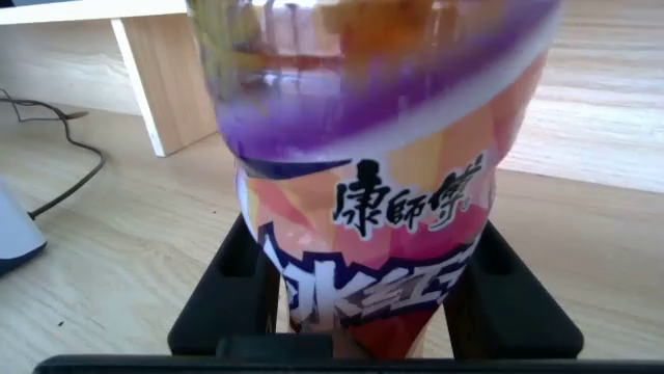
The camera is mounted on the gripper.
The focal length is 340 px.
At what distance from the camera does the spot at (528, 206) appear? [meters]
0.265 meters
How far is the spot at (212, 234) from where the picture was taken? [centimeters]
27.1 centimeters
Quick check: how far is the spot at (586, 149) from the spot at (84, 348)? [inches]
15.0 inches
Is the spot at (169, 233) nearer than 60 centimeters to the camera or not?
yes
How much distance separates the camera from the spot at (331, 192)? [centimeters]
6.0 centimeters
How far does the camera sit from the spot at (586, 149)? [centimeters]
27.4 centimeters
